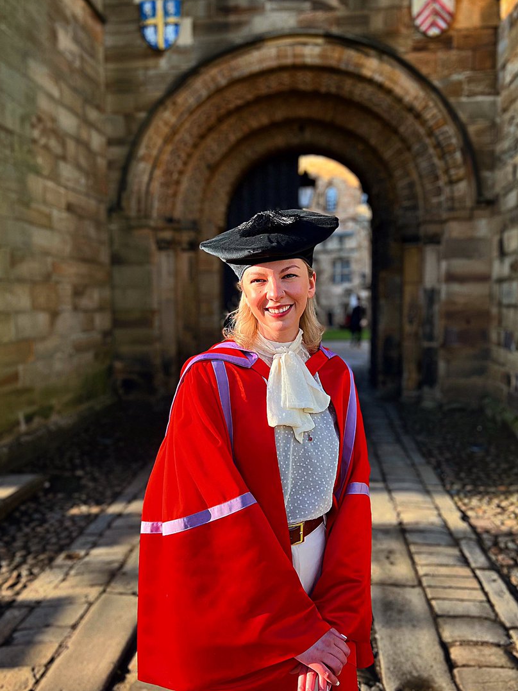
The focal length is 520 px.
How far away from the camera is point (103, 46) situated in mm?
6533

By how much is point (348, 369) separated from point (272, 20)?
620 centimetres

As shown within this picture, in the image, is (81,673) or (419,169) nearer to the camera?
(81,673)

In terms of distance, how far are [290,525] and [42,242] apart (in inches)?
183

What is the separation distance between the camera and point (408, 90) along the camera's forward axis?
6196 mm

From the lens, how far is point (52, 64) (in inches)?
210

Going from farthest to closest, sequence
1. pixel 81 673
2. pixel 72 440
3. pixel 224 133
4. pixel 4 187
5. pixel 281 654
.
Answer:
1. pixel 224 133
2. pixel 72 440
3. pixel 4 187
4. pixel 81 673
5. pixel 281 654

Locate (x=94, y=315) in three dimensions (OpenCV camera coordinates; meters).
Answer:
(-2.01, -0.37, 6.33)

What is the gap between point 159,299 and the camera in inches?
269

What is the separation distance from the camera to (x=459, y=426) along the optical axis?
5998 mm

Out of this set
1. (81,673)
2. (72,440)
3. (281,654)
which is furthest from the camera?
(72,440)

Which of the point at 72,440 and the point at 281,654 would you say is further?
the point at 72,440

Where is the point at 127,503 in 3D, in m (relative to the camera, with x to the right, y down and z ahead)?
(-1.00, 1.21, 3.97)

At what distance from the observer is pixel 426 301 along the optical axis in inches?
259

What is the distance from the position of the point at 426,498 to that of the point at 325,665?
303 cm

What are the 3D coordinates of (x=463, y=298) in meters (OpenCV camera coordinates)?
(2.55, -0.59, 6.44)

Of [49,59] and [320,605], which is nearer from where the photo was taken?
[320,605]

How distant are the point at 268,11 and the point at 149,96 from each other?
1782mm

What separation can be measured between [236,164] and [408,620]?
626cm

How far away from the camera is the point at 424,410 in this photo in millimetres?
6553

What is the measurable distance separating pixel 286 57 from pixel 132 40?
1987 millimetres

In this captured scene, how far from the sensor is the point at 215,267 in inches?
290

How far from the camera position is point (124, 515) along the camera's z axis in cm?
376
